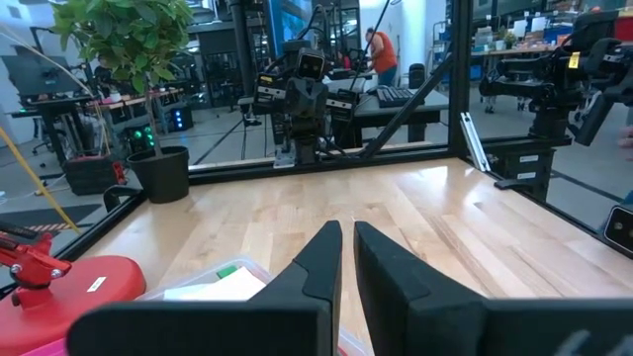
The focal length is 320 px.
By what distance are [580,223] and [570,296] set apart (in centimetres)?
17.4

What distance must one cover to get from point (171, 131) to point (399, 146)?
4.559 m

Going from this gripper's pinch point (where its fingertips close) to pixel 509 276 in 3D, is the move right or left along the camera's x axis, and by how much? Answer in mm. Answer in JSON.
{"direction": "right", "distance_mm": 202}

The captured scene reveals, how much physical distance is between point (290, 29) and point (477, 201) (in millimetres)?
928

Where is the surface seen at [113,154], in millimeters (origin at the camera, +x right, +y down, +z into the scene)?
(-2313, -296, 3575)

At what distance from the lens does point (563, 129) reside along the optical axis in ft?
2.486

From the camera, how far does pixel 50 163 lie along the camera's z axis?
4.015 meters

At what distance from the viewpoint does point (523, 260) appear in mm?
376

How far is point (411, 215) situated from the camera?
1.684 ft

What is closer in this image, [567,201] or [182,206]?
[182,206]

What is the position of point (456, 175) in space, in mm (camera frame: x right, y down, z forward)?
(282, -11, 655)

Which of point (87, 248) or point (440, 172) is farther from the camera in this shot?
point (440, 172)

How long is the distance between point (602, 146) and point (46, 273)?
4320 millimetres

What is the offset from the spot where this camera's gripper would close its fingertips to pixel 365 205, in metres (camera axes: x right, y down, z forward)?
(0.072, 0.024, 0.457)

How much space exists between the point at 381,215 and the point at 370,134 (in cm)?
70.1

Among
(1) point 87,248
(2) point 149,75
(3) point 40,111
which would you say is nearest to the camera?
(1) point 87,248

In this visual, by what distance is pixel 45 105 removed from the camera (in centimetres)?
342.9

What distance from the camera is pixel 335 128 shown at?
1146 millimetres

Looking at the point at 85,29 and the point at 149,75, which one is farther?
the point at 149,75

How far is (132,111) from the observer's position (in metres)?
4.777

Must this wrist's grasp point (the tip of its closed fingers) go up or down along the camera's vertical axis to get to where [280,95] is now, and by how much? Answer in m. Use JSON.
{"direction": "up", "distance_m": 0.172}

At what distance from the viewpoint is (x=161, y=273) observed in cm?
42.7

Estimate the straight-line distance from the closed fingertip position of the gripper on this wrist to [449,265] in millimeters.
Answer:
320

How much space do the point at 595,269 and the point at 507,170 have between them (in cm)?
46.8

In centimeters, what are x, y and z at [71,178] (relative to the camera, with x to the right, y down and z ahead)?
(-264.7, -2.8, 339.4)

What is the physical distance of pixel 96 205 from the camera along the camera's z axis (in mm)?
3137

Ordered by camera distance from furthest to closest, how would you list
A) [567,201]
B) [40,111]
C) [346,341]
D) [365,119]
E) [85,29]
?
[40,111] > [567,201] > [365,119] > [85,29] > [346,341]
